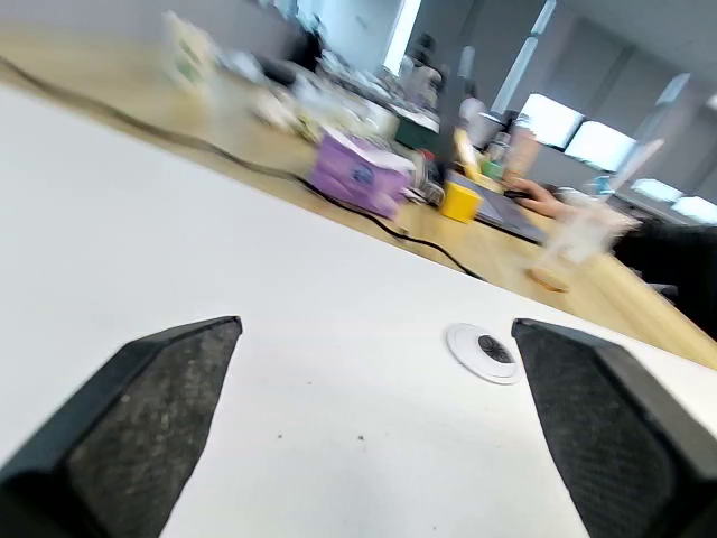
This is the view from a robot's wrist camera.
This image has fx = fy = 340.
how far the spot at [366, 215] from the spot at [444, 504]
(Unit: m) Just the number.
0.384

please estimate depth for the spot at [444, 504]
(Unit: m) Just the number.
0.162

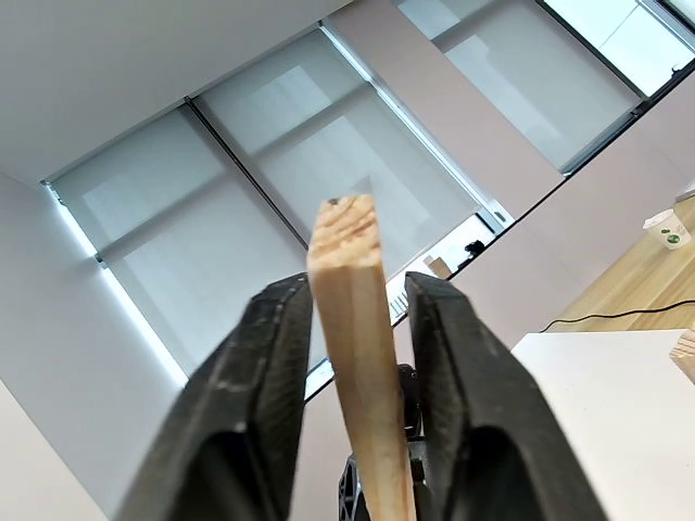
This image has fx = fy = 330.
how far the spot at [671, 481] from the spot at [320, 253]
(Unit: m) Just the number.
0.513

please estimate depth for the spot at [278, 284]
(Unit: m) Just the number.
0.092

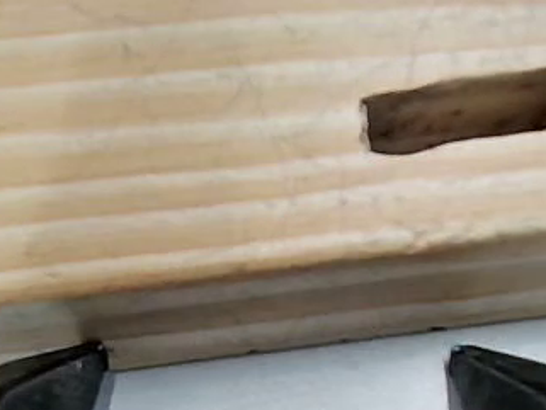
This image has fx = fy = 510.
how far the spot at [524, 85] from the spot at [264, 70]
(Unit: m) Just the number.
0.048

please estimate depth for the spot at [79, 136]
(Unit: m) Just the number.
0.100

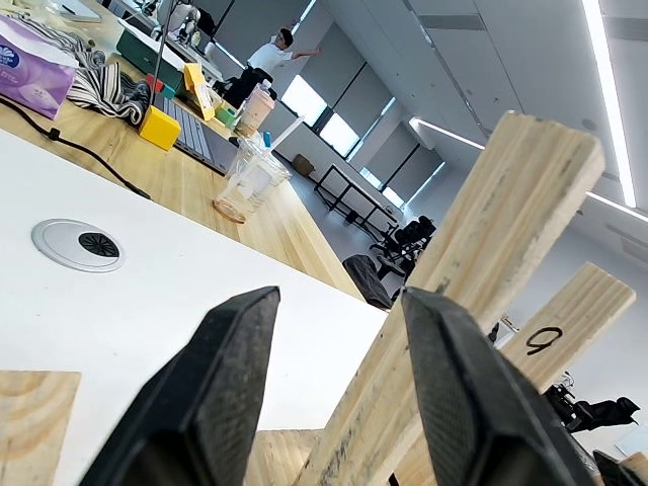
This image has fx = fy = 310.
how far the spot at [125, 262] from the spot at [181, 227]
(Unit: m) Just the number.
0.110

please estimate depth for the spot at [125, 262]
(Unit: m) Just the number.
0.264

